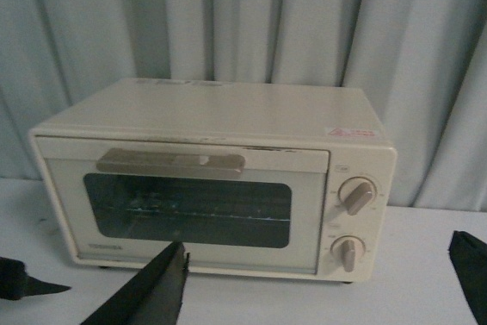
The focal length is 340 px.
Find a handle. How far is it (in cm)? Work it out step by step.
Position in the image: (119, 160)
Endpoints: (99, 160), (242, 167)
Span in the image = sqrt((242 - 99)**2 + (167 - 160)**2) = 143 px
Physical span ~ 12.8 cm
Distance from the camera = focal length * physical span / span in the image = 340 * 12.8 / 143 = 30.4 cm
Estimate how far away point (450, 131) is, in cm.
48.6
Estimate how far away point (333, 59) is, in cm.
46.8
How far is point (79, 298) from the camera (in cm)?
39.3
